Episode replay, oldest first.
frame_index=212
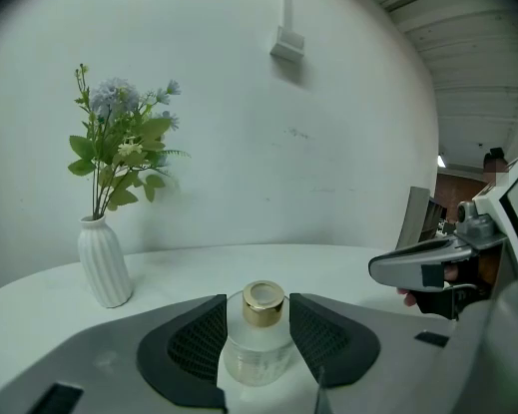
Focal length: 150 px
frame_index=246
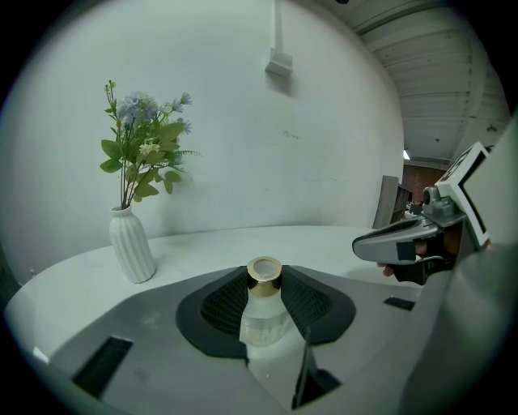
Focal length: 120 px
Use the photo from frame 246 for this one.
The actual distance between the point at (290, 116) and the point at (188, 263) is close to 49 cm.
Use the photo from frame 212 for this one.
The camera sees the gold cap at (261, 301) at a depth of 9 cm.
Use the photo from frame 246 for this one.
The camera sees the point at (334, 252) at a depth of 26 cm.
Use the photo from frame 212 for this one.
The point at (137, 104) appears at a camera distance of 14 cm.
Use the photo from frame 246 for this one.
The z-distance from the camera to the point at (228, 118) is 28 cm.
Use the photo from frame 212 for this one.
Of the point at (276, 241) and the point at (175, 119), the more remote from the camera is the point at (276, 241).
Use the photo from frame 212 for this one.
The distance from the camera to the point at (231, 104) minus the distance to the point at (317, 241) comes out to -16 cm.
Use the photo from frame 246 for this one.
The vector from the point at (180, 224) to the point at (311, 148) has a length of 49 cm.
